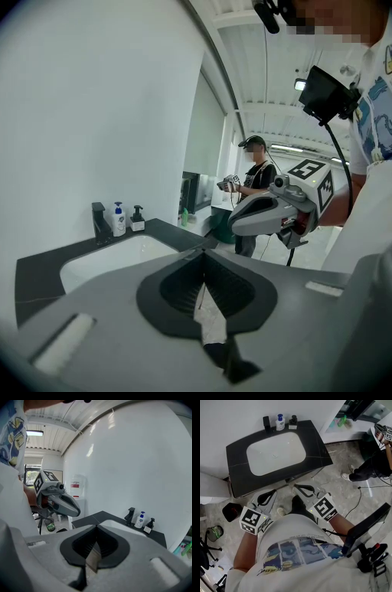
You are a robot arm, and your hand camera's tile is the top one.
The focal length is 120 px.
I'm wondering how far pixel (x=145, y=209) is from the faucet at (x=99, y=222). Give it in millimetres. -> ~342 mm
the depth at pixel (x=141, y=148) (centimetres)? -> ~59.8 cm
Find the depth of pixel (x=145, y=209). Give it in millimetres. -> ~714 mm
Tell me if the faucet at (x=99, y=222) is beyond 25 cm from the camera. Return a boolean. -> True
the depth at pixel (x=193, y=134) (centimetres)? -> ~131.6 cm
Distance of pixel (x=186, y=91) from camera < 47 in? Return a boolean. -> True
